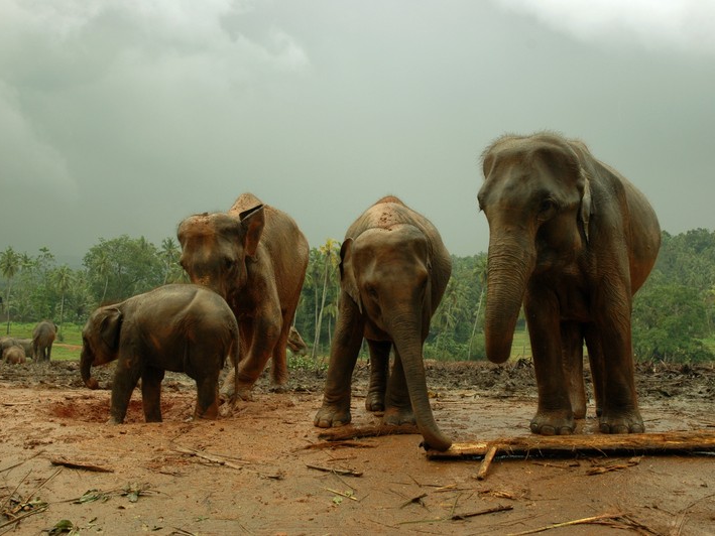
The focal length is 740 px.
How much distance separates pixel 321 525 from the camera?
477 cm

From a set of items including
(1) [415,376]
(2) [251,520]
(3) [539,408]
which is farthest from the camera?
(3) [539,408]

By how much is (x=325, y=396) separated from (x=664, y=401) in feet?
19.1

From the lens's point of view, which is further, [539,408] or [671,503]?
[539,408]

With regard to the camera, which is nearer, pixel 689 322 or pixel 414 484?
pixel 414 484

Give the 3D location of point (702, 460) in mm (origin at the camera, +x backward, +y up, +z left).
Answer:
(-6088, -1599, -2855)

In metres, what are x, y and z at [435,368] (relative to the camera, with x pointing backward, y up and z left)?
(-20.54, -2.80, -2.17)

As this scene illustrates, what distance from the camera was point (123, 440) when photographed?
7.07m

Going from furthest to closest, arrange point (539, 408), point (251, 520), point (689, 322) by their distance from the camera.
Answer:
point (689, 322) → point (539, 408) → point (251, 520)

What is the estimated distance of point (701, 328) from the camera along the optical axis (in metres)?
64.7

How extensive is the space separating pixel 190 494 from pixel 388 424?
2.68 m

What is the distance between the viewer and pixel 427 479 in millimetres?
5674

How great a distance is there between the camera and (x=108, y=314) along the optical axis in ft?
29.9

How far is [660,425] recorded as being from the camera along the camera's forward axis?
818 centimetres

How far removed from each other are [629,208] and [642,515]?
15.3 ft

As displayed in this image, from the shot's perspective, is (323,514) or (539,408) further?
(539,408)

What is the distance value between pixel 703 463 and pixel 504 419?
2956mm

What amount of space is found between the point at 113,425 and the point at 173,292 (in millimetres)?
1705

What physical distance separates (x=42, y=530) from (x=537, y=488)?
343 centimetres

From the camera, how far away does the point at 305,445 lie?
705cm

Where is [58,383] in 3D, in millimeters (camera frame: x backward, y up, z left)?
(-15154, -2373, 6133)

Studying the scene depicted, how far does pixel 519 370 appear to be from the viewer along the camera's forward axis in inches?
735

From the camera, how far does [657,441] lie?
623 cm
